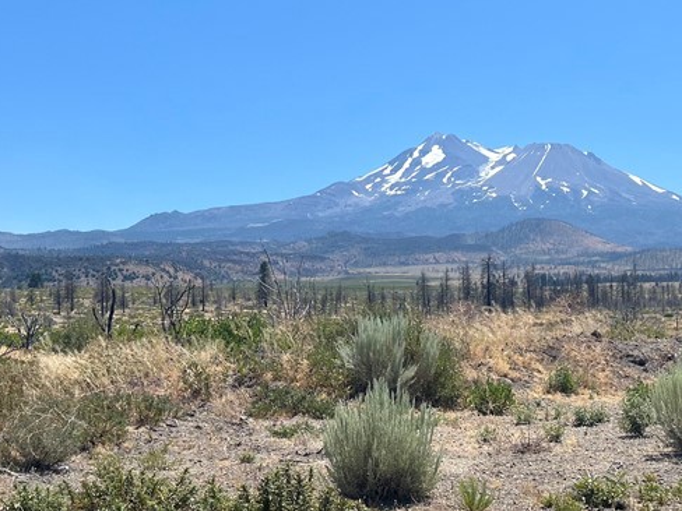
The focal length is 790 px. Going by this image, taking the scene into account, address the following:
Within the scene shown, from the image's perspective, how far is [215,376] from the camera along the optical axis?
12.8 metres

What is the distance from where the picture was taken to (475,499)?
6.32m

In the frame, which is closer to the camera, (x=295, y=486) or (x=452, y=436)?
(x=295, y=486)

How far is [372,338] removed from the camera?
1229 cm

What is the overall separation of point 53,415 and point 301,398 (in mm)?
3684

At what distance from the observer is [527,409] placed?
11.5 m

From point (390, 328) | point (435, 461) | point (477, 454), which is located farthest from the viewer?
point (390, 328)

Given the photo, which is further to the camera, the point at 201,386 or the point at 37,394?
the point at 201,386

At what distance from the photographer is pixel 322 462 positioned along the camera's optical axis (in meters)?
8.42

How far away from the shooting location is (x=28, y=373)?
39.2 feet

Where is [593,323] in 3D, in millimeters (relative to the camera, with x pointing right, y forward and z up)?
(6745, 20901, -1854)

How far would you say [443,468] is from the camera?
810cm

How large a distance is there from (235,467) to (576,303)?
21398 millimetres

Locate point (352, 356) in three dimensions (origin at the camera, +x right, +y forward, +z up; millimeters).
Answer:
(195, 12394, -1621)

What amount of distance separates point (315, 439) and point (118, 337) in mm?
7662

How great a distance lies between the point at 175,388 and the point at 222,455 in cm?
358

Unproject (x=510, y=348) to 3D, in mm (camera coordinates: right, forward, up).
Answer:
(3604, 16604, -2004)

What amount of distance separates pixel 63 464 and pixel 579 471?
18.0 feet

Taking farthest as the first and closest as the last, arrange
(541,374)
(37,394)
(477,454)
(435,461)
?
(541,374) → (37,394) → (477,454) → (435,461)

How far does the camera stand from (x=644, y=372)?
53.6 ft

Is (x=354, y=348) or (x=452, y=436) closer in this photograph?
(x=452, y=436)

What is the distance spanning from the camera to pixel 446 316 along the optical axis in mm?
19728

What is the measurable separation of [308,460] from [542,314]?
16.6 metres
